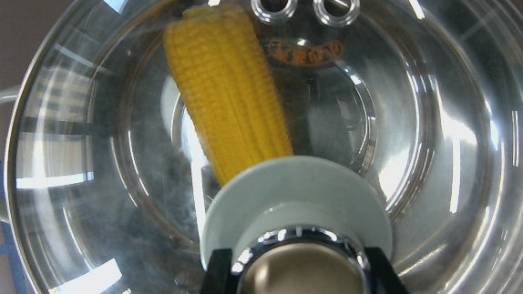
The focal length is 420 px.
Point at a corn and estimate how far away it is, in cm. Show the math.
Position in the image: (226, 106)
Edge pixels: (186, 106), (269, 71)
Apparent size = √((269 - 186)² + (106 - 71)²) = 90 px
Real size ≈ 4.9 cm
Distance from the camera = focal length · real size / apparent size = 420 · 4.9 / 90 = 22.9 cm
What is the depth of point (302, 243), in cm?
13.0
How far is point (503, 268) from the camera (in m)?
0.20
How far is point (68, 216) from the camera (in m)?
0.21
